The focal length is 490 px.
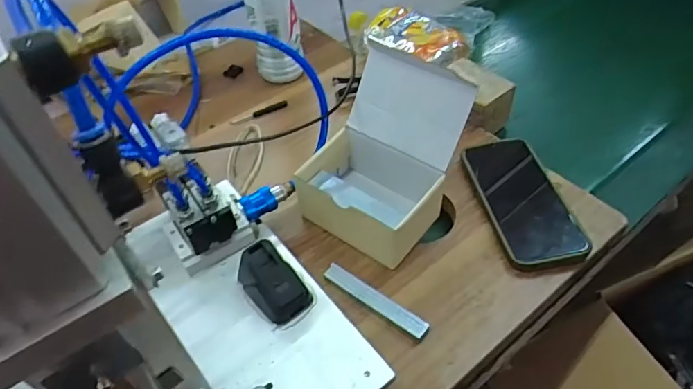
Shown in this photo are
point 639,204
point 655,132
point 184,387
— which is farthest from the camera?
point 655,132

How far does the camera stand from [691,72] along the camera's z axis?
675mm

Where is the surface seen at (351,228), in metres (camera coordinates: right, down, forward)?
(0.005, 0.035, 0.509)

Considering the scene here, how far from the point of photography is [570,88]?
794 mm

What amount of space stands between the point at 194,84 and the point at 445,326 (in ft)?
1.528

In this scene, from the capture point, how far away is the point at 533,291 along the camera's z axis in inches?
17.71

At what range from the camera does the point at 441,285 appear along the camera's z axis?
46.2 centimetres

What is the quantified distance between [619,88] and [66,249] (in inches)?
30.62

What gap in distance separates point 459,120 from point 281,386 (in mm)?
274

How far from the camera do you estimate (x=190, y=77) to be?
699 millimetres

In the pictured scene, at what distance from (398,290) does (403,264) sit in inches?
1.10

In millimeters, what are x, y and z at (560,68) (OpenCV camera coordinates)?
(360, -211, 829)

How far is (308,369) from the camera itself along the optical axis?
385 mm

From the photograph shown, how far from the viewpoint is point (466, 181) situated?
1.781 feet

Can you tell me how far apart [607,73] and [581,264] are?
0.430 m

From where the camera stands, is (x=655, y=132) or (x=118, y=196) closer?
(x=118, y=196)

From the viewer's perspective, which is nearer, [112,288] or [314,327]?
[112,288]

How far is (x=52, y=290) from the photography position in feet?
0.525

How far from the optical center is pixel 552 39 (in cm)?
87.4

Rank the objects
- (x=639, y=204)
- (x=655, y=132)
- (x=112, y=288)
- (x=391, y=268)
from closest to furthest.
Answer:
(x=112, y=288) → (x=391, y=268) → (x=639, y=204) → (x=655, y=132)

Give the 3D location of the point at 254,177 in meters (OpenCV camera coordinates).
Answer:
(-0.107, -0.020, 0.574)

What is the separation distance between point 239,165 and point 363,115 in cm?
16.9

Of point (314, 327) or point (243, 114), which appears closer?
point (314, 327)
